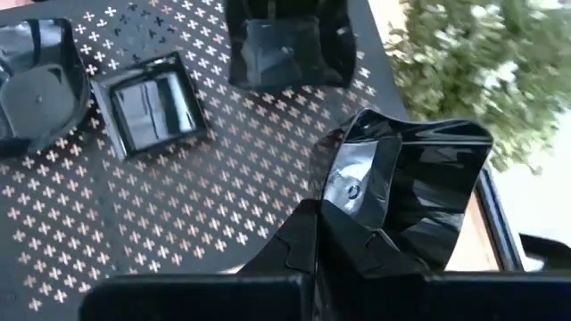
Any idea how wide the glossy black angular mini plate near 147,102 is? 6.4 cm
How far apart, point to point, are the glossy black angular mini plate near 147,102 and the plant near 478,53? 23.9 cm
